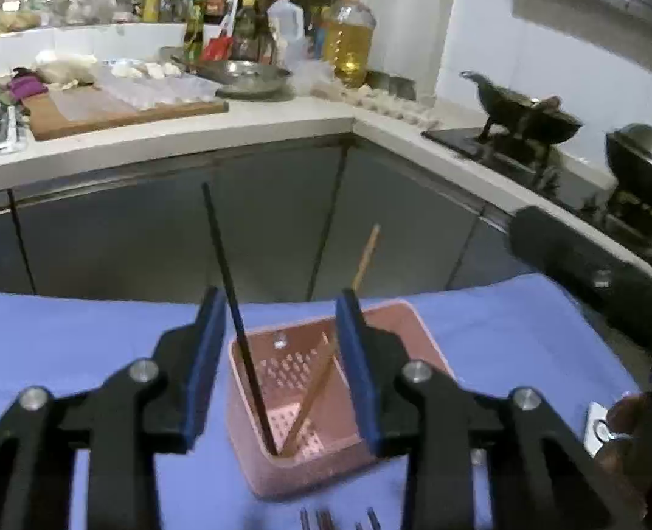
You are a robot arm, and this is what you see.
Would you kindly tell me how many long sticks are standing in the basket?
Two sticks.
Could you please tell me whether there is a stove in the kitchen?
Yes, there is a stove on the counter.
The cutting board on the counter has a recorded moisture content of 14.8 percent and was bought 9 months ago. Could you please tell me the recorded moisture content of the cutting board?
14.8 percent
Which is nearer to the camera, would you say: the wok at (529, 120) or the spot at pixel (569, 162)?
wok at (529, 120)
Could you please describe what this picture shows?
A robot gripper is positioned over a pink perforated basket holding two sticks on a blue cloth, with a kitchen counter, bottles and a stove with black pans behind it.
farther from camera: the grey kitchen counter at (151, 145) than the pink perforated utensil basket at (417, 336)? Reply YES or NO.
YES
